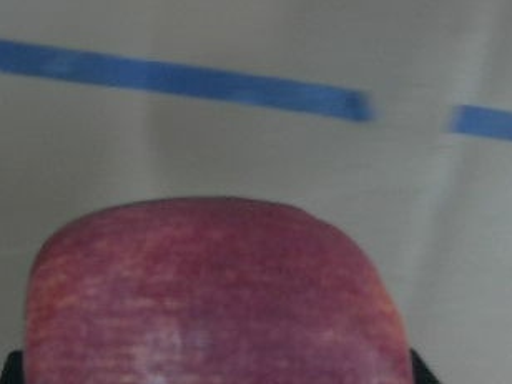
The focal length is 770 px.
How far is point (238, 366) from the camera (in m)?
0.13
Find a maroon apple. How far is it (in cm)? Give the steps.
Position in the image: (218, 353)
Edges: (25, 350), (408, 350)
Size in the image = 408 - 25 = 383 px
Real size ~ 6.9 cm
Depth = focal length * real size / size in the image = 770 * 6.9 / 383 = 13.9 cm
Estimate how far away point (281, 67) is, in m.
0.25
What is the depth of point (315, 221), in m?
0.16
